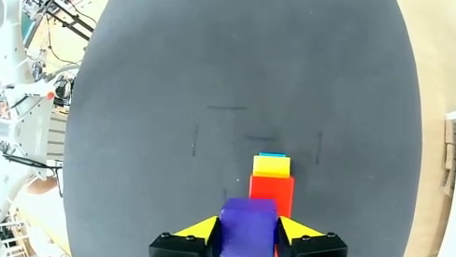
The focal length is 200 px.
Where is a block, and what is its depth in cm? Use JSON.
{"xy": [264, 187], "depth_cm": 13.1}
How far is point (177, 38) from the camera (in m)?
0.27
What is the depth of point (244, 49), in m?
0.26
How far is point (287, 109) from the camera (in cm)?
25.2
